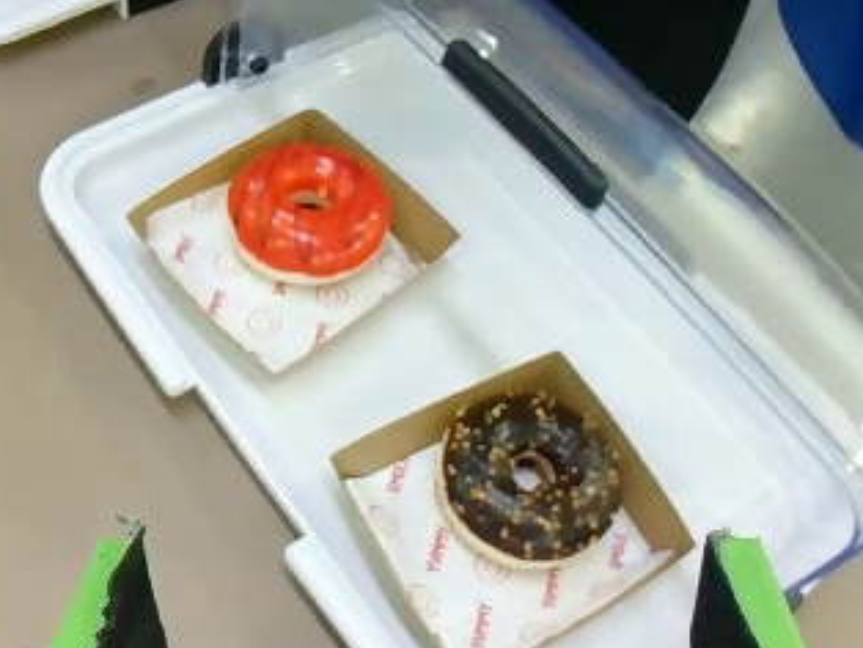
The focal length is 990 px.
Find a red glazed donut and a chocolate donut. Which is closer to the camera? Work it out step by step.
Red glazed donut: pixel (309, 207), depth ≈ 55.5 cm
Chocolate donut: pixel (518, 523), depth ≈ 46.7 cm
Depths: 46.7 < 55.5
Answer: chocolate donut
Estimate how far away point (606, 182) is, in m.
0.371
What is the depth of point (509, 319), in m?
0.569
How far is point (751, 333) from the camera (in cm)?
37.1
